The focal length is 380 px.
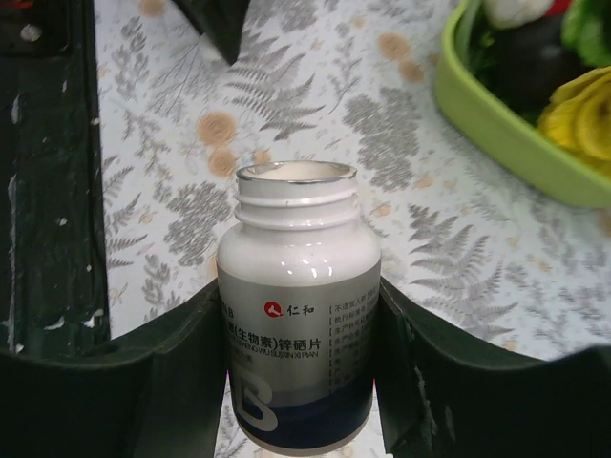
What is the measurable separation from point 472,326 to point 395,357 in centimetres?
29.6

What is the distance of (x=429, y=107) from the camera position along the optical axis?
42.8 centimetres

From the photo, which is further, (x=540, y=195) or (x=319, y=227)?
(x=540, y=195)

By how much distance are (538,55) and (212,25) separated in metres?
0.301

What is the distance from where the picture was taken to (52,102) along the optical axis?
14.86 inches

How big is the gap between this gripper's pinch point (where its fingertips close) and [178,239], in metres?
0.233

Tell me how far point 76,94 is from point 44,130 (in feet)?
0.162

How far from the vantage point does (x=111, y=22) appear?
0.411 metres

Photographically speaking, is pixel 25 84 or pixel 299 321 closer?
pixel 299 321

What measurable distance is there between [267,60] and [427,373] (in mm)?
417

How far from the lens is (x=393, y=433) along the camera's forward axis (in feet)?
0.341

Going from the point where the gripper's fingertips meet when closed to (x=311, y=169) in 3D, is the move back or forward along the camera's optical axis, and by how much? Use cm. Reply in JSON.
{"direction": "back", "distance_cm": 3.6}

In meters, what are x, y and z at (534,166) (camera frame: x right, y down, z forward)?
(0.228, -0.067, 0.372)

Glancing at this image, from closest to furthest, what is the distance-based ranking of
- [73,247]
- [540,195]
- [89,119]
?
[73,247] → [89,119] → [540,195]

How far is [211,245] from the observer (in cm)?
35.2

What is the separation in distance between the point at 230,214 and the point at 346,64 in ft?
0.736

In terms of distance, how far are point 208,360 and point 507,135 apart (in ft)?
1.180

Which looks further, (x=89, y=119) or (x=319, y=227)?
(x=89, y=119)

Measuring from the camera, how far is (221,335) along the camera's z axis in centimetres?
11.8

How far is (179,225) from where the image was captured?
1.160ft

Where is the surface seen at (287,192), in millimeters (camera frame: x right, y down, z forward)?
(-4, -10, 91)

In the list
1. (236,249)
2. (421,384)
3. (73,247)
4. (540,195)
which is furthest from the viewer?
(540,195)

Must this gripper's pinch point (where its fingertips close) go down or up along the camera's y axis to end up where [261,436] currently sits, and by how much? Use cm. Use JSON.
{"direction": "down", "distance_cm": 4.5}

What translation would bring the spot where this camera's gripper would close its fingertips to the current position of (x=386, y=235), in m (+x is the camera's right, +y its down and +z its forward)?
(0.082, -0.017, 0.227)

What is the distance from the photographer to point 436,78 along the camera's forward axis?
40.8 cm

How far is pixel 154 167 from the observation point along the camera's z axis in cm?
36.8

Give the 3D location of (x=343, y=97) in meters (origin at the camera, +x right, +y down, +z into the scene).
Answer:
(0.042, -0.151, 0.418)
